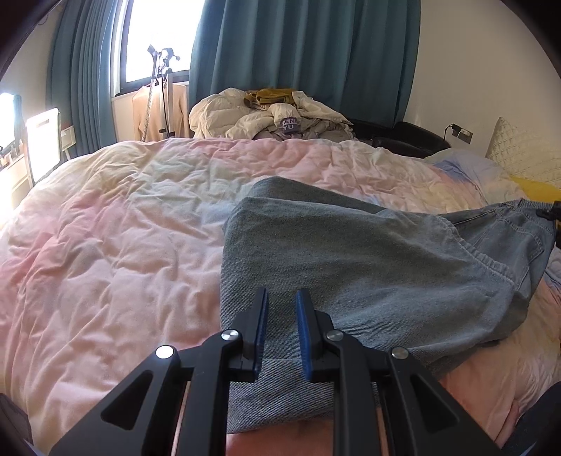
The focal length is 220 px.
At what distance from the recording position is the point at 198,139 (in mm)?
499

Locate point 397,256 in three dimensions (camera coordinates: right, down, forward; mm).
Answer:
(117, 16, 191)

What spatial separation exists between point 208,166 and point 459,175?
965 mm

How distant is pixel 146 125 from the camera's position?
981mm

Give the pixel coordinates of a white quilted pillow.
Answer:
(519, 147)

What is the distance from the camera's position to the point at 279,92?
38.52 inches

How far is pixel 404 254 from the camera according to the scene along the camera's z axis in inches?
7.64

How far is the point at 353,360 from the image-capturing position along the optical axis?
2.57 inches

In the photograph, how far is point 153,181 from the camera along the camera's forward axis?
1.146ft

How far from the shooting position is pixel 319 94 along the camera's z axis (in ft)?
4.270

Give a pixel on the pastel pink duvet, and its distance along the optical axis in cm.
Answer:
(122, 228), 25.0 cm

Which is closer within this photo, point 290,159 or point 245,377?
point 245,377

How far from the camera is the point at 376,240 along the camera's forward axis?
0.202 m

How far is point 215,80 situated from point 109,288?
1442mm

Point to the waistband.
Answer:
[519,207]

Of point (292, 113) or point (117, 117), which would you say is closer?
point (292, 113)

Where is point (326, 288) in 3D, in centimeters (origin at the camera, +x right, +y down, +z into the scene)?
(3.7, 3.8, 16.3)

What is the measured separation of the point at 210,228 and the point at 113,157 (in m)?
0.365

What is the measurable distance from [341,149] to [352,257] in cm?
48.8

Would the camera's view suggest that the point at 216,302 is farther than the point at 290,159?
No

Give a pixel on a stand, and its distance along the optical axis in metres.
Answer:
(170, 105), 0.952 metres
